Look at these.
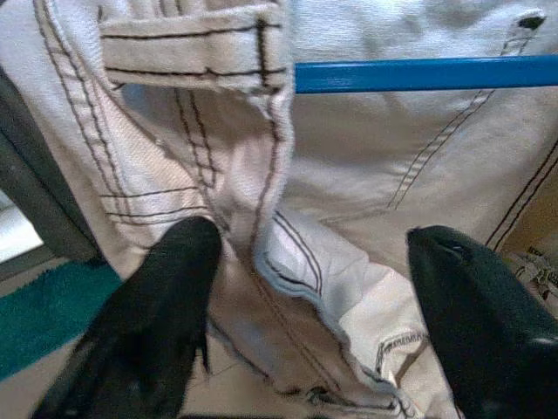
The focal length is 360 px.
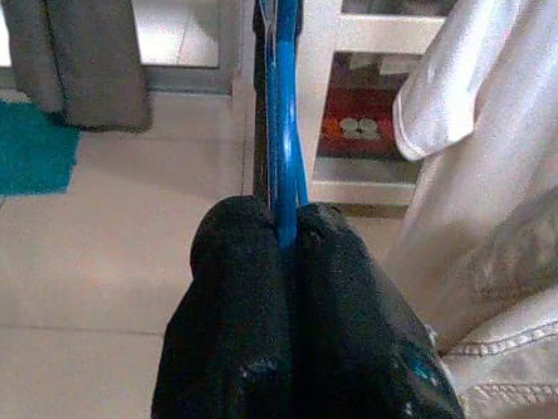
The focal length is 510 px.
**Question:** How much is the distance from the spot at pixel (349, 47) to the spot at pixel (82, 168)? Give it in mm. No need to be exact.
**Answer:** 670

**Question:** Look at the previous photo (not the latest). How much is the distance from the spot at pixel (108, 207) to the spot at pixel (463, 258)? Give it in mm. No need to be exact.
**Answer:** 111

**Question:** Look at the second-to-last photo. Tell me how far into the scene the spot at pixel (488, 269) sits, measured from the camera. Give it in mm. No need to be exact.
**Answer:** 71

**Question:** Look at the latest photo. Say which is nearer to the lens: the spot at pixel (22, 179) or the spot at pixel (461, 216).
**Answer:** spot at pixel (461, 216)

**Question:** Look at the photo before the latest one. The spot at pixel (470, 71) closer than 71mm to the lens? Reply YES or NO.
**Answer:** NO

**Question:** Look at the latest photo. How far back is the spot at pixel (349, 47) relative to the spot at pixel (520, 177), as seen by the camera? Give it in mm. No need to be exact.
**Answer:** 344

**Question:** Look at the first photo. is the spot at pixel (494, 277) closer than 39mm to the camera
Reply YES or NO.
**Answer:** NO

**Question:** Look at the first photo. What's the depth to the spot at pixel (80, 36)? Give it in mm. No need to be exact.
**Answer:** 79

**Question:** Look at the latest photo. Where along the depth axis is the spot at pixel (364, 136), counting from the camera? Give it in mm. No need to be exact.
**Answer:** 1101

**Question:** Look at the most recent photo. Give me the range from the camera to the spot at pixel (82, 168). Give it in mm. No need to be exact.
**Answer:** 1138

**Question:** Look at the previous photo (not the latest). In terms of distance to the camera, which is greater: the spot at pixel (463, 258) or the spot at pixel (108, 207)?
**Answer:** spot at pixel (108, 207)

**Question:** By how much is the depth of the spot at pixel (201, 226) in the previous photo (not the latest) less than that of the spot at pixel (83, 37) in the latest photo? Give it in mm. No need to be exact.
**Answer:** 906

